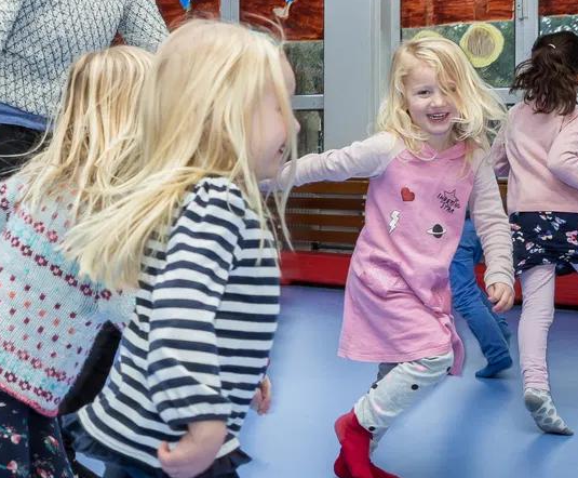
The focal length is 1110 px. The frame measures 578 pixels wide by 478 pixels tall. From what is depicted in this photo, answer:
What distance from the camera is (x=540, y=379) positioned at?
3183mm

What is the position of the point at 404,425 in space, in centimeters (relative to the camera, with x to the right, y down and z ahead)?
(33, 53, 324)

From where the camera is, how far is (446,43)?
264cm

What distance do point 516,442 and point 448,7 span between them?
14.3 ft

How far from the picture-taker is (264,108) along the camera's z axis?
127 cm

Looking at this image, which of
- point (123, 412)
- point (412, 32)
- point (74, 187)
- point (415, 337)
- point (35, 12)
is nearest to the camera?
point (123, 412)

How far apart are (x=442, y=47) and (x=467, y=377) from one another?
5.54ft

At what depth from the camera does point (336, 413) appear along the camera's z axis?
339cm

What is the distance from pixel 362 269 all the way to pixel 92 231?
147 centimetres

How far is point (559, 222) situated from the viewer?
341 centimetres

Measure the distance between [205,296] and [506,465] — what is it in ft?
6.10

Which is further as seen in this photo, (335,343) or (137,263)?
(335,343)

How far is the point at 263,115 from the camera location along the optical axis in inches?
50.1

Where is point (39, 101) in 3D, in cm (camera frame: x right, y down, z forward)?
(-51, -28, 222)

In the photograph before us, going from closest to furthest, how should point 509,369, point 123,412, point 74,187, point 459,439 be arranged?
point 123,412
point 74,187
point 459,439
point 509,369

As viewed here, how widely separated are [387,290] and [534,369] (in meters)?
0.81

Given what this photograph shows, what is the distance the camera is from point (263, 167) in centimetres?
129

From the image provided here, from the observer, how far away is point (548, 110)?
3436 millimetres

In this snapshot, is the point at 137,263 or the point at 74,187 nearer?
the point at 137,263

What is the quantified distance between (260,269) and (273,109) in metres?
0.19

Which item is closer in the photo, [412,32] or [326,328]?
[326,328]

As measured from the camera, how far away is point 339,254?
708 cm

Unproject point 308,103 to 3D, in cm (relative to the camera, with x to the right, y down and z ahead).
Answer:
(12, -90, 746)
